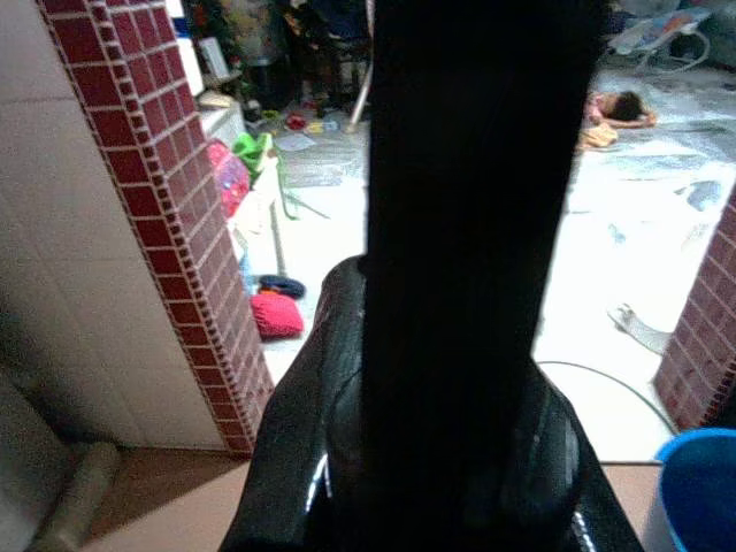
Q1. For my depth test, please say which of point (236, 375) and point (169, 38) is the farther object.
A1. point (236, 375)

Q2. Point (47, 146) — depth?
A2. ~61.2 centimetres

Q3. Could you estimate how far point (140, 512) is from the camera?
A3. ~89.9 centimetres

